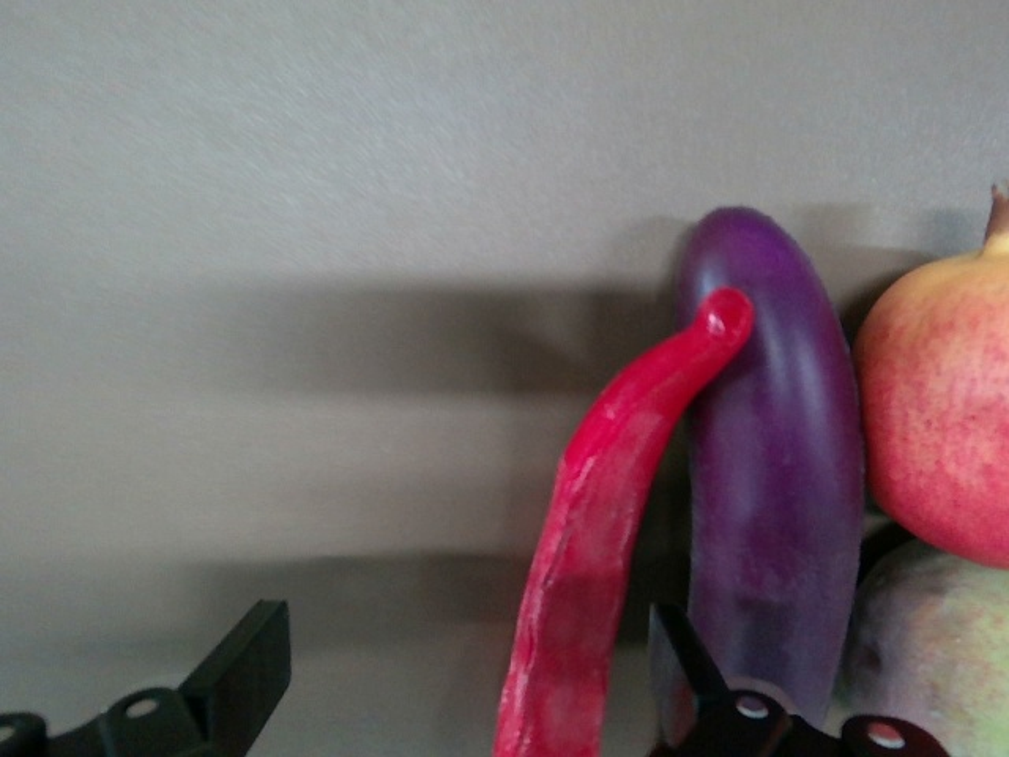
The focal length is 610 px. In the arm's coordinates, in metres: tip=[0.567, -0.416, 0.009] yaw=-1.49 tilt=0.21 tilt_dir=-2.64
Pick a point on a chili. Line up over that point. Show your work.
Chili: at (607, 536)
Going straight down, the gripper lands at: (469, 579)
Error right in the image ≈ 0.035 m
Error up in the image ≈ 0.025 m
Image right, in the arm's axes = (cos(yaw), sin(yaw)) = (cos(-1.49), sin(-1.49)) = (0.081, -0.997)
Image up, in the arm's axes = (-sin(yaw), cos(yaw)) = (0.997, 0.081)
Move = error right · image right + error up · image up = 0.035 · (0.081, -0.997) + 0.025 · (0.997, 0.081) = (0.028, -0.033) m
New position = tip + move = (0.567, -0.416) + (0.028, -0.033) = (0.595, -0.449) m
Length of the move = √(0.028² + (-0.033)²) = 0.043 m
Already lined up (within 0.02 m)? 0.043 ≥ 0.02, so no
